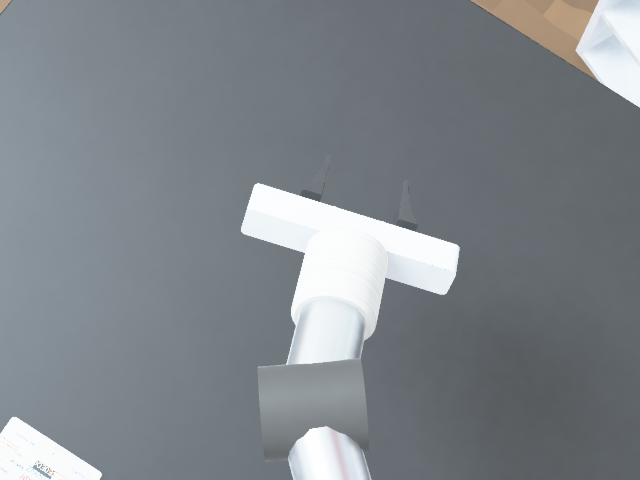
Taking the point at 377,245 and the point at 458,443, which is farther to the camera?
the point at 458,443

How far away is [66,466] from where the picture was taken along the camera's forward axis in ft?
3.446

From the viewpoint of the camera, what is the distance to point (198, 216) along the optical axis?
3.623 ft

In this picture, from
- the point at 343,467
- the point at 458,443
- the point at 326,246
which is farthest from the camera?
the point at 458,443

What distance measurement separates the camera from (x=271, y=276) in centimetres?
109.1

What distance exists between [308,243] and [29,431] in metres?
0.317

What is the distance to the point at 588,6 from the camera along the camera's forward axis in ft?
6.258

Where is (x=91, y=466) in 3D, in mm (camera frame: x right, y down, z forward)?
(-179, 177, 1050)

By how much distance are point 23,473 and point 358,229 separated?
1.196ft

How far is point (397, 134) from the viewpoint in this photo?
1.123m

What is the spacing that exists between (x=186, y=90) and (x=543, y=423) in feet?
1.323

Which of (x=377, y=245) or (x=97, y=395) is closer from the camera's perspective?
(x=377, y=245)

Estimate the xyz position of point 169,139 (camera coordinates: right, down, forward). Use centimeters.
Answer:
(-12.6, -8.4, 112.1)

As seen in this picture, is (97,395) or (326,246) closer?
(326,246)

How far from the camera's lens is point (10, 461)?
105.1 cm

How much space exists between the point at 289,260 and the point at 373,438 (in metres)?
0.159

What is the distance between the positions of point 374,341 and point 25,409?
282mm

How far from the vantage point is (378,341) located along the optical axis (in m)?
1.078

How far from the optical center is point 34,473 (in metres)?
1.049

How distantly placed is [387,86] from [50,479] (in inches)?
16.68

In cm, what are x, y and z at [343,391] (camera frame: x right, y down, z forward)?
(1.4, 8.8, 78.0)

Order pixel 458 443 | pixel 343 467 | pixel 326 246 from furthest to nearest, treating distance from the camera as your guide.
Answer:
1. pixel 458 443
2. pixel 326 246
3. pixel 343 467

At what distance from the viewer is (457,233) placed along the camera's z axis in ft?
3.612
